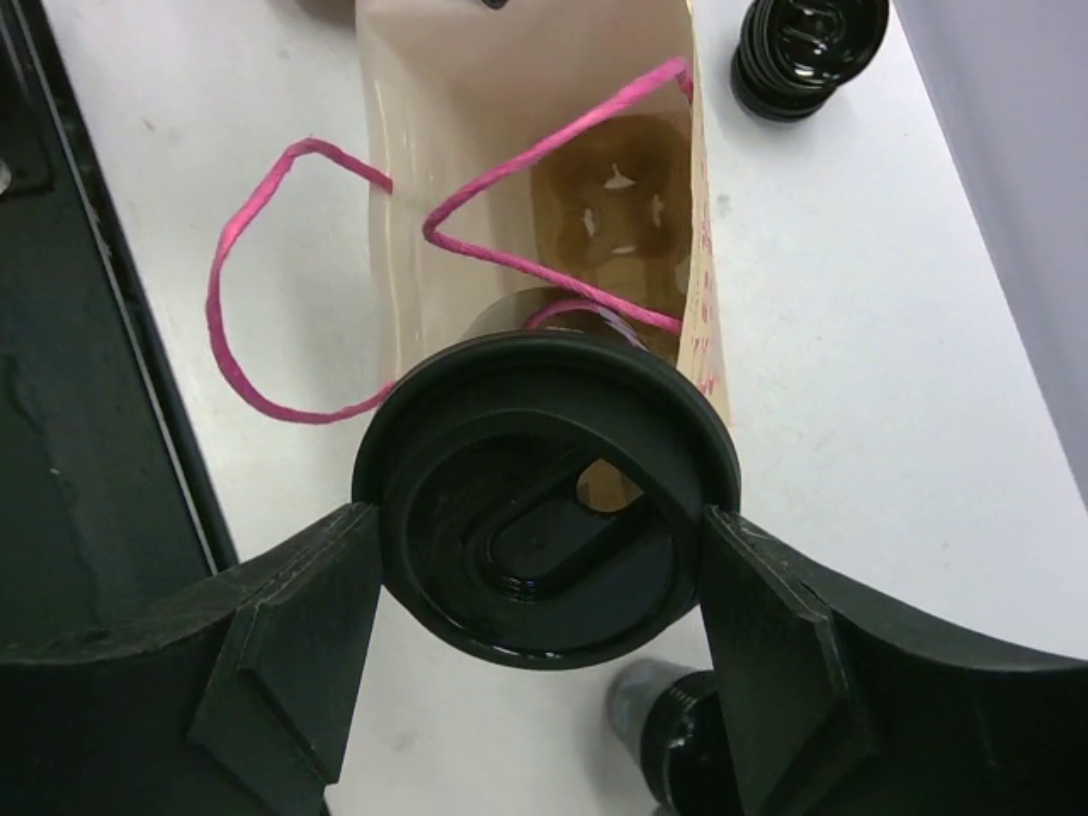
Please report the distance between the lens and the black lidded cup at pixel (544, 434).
It's roughly 13.2 centimeters from the lens.
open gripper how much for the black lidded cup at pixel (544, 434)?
The black lidded cup at pixel (544, 434): about 7.5 centimeters.
